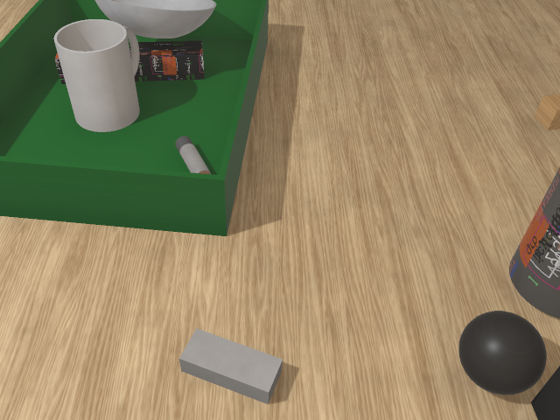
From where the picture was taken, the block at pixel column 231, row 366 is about 42 cm away.
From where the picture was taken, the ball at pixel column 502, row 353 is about 40 cm away.
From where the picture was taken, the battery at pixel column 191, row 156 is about 60 cm away.
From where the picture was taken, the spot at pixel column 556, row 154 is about 66 cm away.
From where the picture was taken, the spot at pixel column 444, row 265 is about 53 cm away.
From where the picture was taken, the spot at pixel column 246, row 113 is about 62 cm away.
